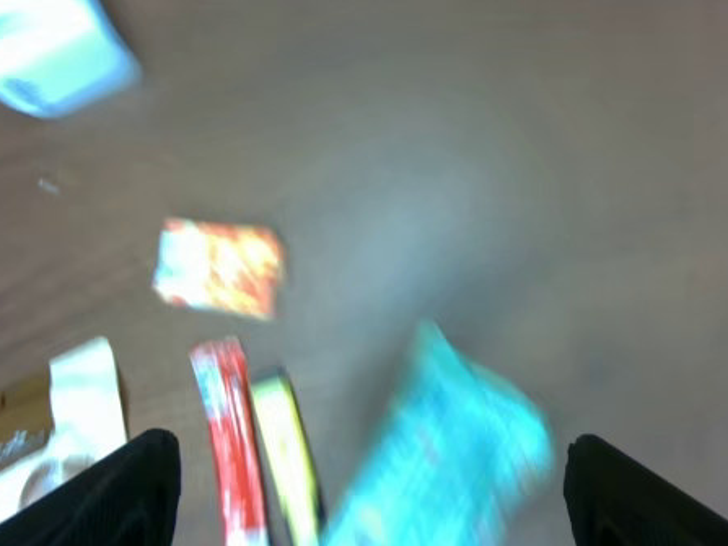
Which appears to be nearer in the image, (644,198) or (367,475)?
(367,475)

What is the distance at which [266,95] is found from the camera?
38.8 cm

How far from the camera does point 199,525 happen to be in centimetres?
35.5

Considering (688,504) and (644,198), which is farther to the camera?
(644,198)

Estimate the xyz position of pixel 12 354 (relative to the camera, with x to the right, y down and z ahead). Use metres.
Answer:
(-0.250, 0.058, 0.380)

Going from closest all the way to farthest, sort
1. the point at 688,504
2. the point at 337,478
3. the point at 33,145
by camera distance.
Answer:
the point at 688,504 → the point at 337,478 → the point at 33,145

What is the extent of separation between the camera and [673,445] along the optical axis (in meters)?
0.337

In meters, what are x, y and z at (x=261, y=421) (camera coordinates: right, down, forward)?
(-0.069, 0.099, 0.358)

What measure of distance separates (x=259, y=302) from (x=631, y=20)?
33.0 cm

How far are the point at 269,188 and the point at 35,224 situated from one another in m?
0.176

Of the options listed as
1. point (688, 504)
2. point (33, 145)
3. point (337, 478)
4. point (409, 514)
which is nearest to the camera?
point (688, 504)

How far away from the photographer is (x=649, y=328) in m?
0.347

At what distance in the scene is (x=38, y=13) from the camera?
1.153ft

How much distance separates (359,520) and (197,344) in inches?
7.07

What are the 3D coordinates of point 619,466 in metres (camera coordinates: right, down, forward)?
(0.038, 0.028, 0.077)

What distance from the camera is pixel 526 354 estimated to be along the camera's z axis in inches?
13.83

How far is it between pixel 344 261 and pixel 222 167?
11.3 centimetres

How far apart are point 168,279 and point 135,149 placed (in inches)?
4.35

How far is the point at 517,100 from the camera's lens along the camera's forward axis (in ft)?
1.221

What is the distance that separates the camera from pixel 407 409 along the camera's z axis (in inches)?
9.90

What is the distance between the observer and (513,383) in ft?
1.147

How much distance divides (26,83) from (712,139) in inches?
18.85

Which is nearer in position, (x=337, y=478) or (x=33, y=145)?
(x=337, y=478)
